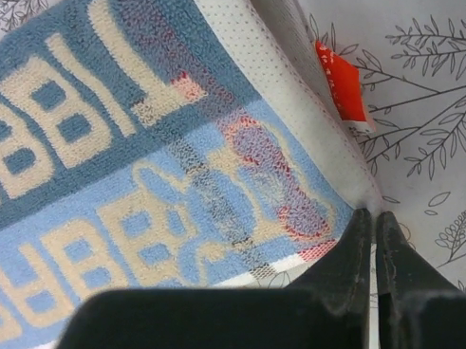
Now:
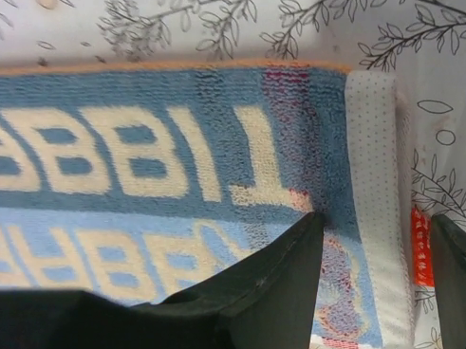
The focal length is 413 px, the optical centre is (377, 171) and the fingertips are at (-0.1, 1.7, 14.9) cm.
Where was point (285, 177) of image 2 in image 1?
[158, 71]
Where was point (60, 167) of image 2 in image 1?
[9, 168]
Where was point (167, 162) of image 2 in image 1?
[83, 112]
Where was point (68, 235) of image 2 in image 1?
[36, 248]
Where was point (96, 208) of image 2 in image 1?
[49, 199]
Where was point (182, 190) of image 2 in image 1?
[107, 136]
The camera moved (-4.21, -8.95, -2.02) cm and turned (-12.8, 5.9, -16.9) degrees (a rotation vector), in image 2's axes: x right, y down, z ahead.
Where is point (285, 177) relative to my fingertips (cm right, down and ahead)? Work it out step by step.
Match in image 1: (158, 71)
Lens distortion: small
Without the rotation = (158, 71) rotated by (12.8, -5.9, 16.9) degrees = (134, -123)
Parallax in y = -123 - 177 = -300 px
Pixels from centre = -123 - 171 = -294 px
Depth = (focal length · move down - pixels from centre · move ahead) / parallax = (413 · (-8.95) - (-294) · (-2.02)) / (-300) = (-3696.35 - 593.88) / (-300) = -4290.23 / (-300) = 14.3 cm
Right of the camera = (x - centre x) · depth / focal length = (285 - 377) · 14.3 / 413 = -3.2 cm
Down from the camera = (y - centre y) · depth / focal length = (177 - 171) · 14.3 / 413 = 0.2 cm
From the fingertips = (right, down, depth) - fingertips = (-3.2, 0.2, 14.3) - (-0.1, 1.7, 14.9) = (-3.1, -1.5, -0.6) cm
Between the fingers? maybe
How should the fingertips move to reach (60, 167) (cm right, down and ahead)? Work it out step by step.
Match in image 1: (9, 168)
Lens distortion: small
Without the rotation = (9, 168) rotated by (12.8, -5.9, 16.9) degrees = (-67, -65)
Parallax in y = -65 - 167 = -232 px
Pixels from centre = -65 - 171 = -236 px
Depth = (focal length · move down - pixels from centre · move ahead) / parallax = (413 · (-8.95) - (-236) · (-2.02)) / (-232) = (-3696.35 - 476.72) / (-232) = -4173.07 / (-232) = 18.0 cm
Right of the camera ≈ -14.0 cm
Down from the camera ≈ -0.2 cm
From the fingertips = (right, down, depth) - fingertips = (-14.0, -0.2, 18.0) - (-0.1, 1.7, 14.9) = (-13.9, -1.9, 3.1) cm
Between the fingers? no
